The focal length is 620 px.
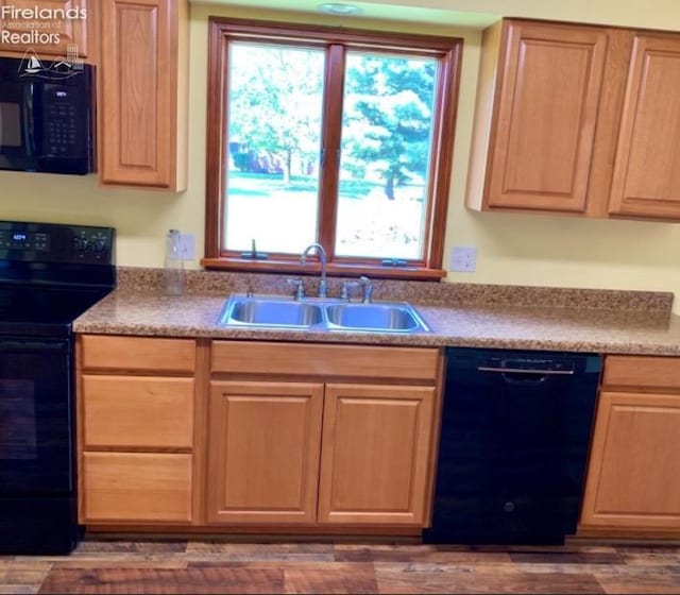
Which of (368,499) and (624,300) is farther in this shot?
(624,300)

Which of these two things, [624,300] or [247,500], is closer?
[247,500]

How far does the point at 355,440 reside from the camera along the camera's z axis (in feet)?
7.64

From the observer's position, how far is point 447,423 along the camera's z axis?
2318 mm

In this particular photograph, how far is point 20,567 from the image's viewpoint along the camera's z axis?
7.28 ft

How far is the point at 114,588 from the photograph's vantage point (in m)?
1.03

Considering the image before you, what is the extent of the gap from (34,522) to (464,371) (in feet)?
5.41

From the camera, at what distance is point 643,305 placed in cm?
287

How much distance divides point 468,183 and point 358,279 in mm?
641

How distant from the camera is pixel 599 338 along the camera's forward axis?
2.34 m

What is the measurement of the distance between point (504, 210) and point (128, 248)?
5.25 feet

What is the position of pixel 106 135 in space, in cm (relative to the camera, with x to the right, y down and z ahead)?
(-87, -61, 233)

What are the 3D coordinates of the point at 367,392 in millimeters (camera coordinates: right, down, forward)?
(100, 350, 2291)

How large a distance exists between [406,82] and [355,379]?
4.37ft

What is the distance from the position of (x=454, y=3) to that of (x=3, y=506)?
2.48m

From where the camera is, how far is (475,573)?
236 cm

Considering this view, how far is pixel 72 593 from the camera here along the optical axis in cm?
103

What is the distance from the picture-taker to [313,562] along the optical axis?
2348 millimetres

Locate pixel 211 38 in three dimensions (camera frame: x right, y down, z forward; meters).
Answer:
(-0.52, -1.06, 2.54)

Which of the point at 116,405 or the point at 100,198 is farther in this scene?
the point at 100,198

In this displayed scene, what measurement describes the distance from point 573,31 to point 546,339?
117 centimetres
